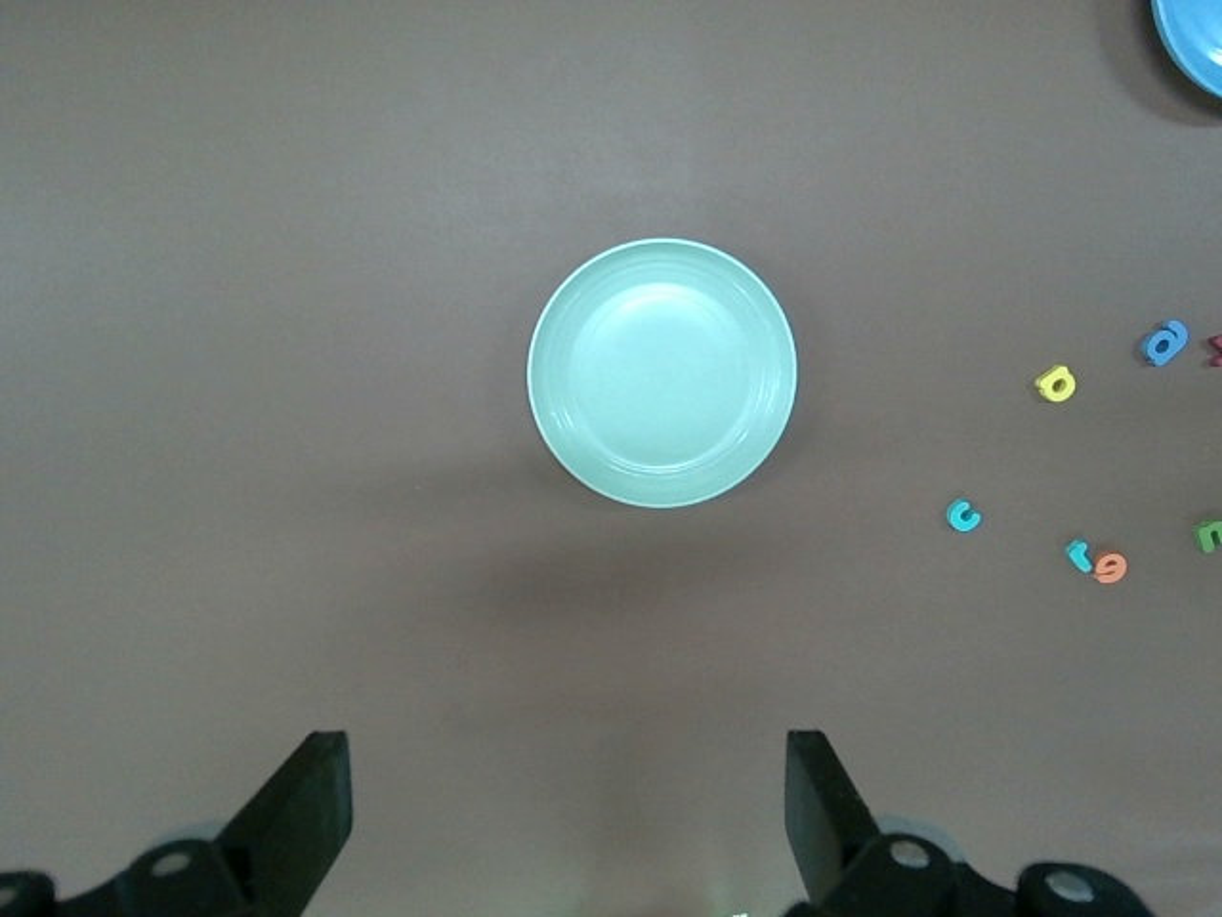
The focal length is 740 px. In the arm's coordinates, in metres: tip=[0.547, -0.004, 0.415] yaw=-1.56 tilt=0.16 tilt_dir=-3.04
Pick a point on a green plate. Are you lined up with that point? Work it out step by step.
Green plate: at (661, 375)
Spot straight below the gripper: (594, 415)
Offset right in the image ≈ 0.051 m
Offset up in the image ≈ 0.029 m
Image right, in the arm's axes = (cos(yaw), sin(yaw)) = (cos(-1.56), sin(-1.56)) = (0.011, -1.000)
Image up, in the arm's axes = (-sin(yaw), cos(yaw)) = (1.000, 0.011)
Move = offset right * image right + offset up * image up = 0.051 * (0.011, -1.000) + 0.029 * (1.000, 0.011) = (0.030, -0.051) m
New position = tip + move = (0.547, -0.004) + (0.030, -0.051) = (0.577, -0.055) m
Length of the move = sqrt(0.030^2 + (-0.051)^2) = 0.059 m
Lined up (within 0.02 m)? 0.059 >= 0.02, so no
